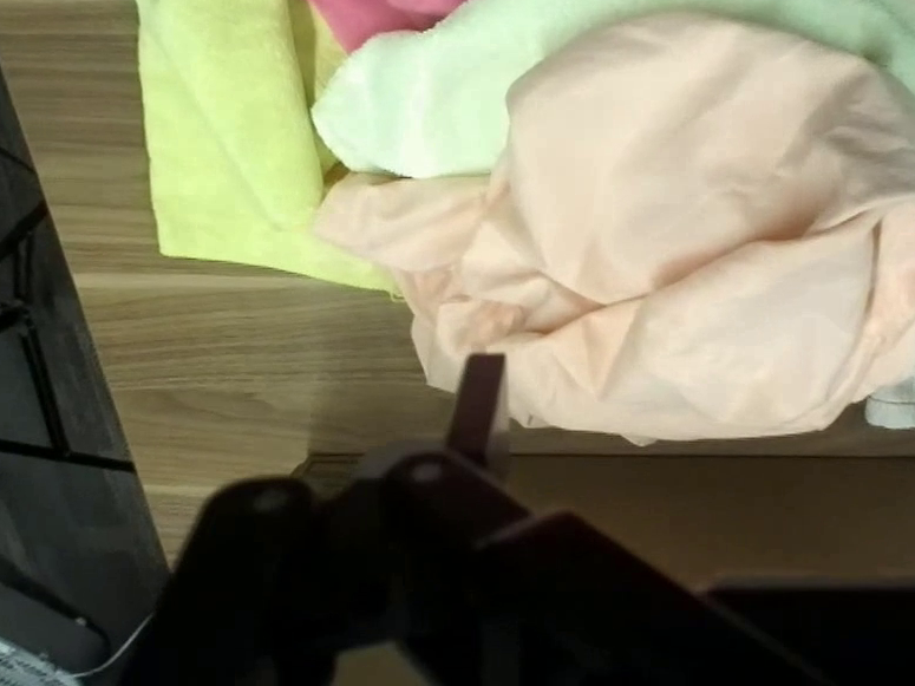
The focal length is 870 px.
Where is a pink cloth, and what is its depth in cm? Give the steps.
Position in the image: (698, 250)
Endpoints: (551, 56), (778, 434)
Span in pixels = √((778 - 551)² + (434 - 56)²) = 441 px
Physical span ≈ 19.8 cm
Distance = focal length × physical span / span in pixels = 870 × 19.8 / 441 = 39.1 cm
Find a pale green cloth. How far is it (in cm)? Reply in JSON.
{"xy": [410, 111], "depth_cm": 42.2}
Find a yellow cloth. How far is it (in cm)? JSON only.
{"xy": [241, 56], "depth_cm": 43.4}
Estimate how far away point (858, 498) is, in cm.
48.8
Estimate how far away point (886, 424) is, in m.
0.48
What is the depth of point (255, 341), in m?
0.56
